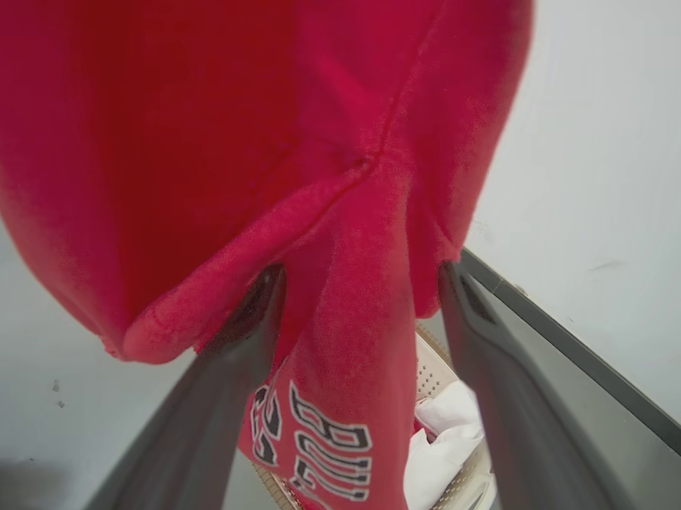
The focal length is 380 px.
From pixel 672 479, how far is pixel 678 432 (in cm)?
8.3

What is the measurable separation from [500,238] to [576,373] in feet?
0.824

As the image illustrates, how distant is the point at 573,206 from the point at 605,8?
0.238 m

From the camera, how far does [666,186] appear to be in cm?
42.0

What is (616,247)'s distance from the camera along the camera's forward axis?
0.490 m

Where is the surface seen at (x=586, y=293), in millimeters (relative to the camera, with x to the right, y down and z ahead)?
(361, 56, 548)

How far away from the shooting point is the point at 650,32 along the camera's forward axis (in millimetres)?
385

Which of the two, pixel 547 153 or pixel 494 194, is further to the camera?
pixel 494 194

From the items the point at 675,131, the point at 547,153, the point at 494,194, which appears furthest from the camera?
the point at 494,194

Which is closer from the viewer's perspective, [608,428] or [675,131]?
[675,131]

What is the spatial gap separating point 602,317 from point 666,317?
3.23 inches

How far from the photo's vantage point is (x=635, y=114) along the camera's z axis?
0.424 m

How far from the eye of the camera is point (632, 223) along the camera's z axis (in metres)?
0.465

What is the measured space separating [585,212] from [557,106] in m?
0.148

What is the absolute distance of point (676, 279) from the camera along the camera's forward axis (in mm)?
441

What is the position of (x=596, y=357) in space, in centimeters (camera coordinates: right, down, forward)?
(39.1, 15.5, 56.7)

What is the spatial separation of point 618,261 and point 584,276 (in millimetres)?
55

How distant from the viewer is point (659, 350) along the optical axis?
48.4 cm

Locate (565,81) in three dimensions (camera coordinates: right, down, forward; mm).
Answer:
(287, -221, 477)

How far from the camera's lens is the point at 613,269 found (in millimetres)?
503

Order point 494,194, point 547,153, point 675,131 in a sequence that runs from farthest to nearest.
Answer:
point 494,194 → point 547,153 → point 675,131

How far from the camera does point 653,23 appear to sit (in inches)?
14.97
